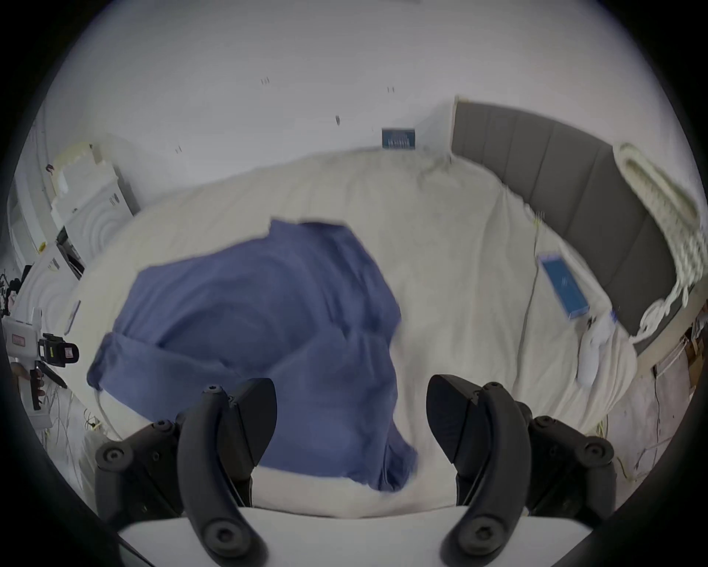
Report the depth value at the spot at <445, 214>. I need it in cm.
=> 43.8 centimeters
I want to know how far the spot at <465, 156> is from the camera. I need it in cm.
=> 72.3 centimeters
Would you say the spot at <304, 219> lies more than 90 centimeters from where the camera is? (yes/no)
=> no
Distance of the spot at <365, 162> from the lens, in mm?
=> 738 millimeters
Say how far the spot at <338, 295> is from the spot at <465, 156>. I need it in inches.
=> 34.6 inches
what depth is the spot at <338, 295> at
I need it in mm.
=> 292 millimeters
